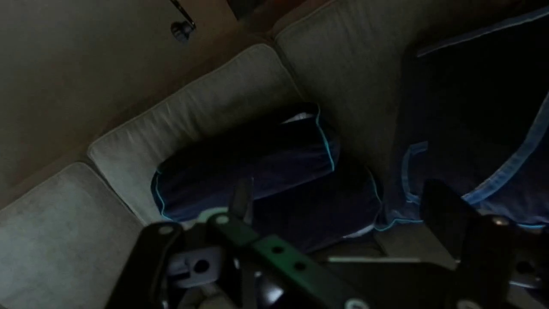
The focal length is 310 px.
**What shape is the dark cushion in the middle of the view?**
Long and rounded, like a bolster

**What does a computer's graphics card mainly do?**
It processes and renders the images shown on the screen.

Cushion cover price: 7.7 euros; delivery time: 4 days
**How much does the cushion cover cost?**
The cushion cover costs 7.7 euros.

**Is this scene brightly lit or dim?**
It is quite dim, with much of the scene in deep shadow.

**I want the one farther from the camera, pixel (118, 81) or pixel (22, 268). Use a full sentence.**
Between pixel (118, 81) and pixel (22, 268), the object deeper in the scene is pixel (118, 81).

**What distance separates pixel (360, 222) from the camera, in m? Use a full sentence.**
The camera sees pixel (360, 222) at a depth of 0.722 meters.

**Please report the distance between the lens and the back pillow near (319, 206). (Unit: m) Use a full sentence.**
The camera depth at the back pillow near (319, 206) is 0.710 meters.

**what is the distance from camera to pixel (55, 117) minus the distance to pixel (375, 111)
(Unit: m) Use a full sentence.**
Pixel (55, 117) is farther from the camera than pixel (375, 111) by 0.496 meters.

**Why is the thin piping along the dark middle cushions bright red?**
It's blue, not red.

